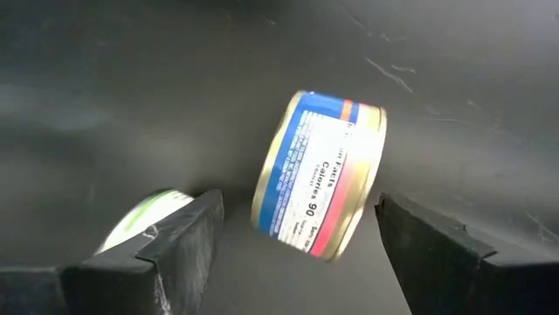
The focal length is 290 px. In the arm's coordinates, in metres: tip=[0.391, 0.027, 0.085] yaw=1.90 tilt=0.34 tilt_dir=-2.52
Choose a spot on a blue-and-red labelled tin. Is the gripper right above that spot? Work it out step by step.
Blue-and-red labelled tin: pixel (323, 158)
Spot straight below the gripper: (305, 199)
Error right in the image ≈ 0.007 m
Error up in the image ≈ 0.017 m
Image right, in the arm's axes = (cos(yaw), sin(yaw)) = (cos(1.90), sin(1.90)) = (-0.323, 0.946)
Image up, in the arm's axes = (-sin(yaw), cos(yaw)) = (-0.946, -0.323)
Move = error right × image right + error up × image up = 0.007 × (-0.323, 0.946) + 0.017 × (-0.946, -0.323) = (-0.018, 0.001) m
Target = tip + move = (0.391, 0.027) + (-0.018, 0.001) = (0.373, 0.028) m
Length of the move = √((-0.018)² + 0.001²) = 0.018 m
Lined up (within 0.02 m)? 0.018 < 0.02, so yes
